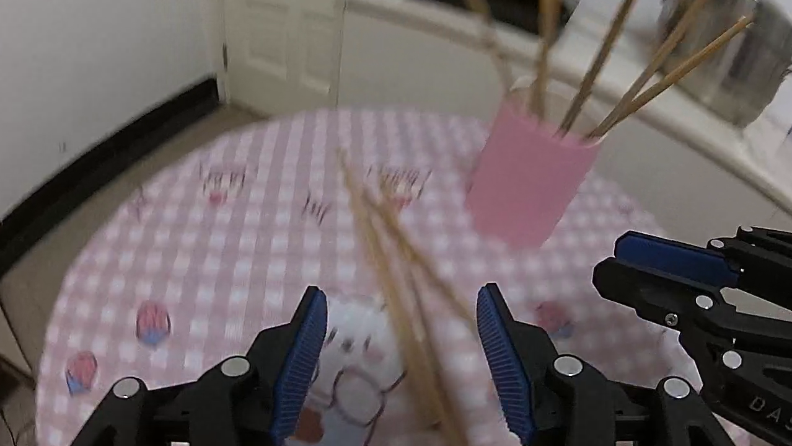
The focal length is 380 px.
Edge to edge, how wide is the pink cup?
The pink cup: about 3.0 inches.
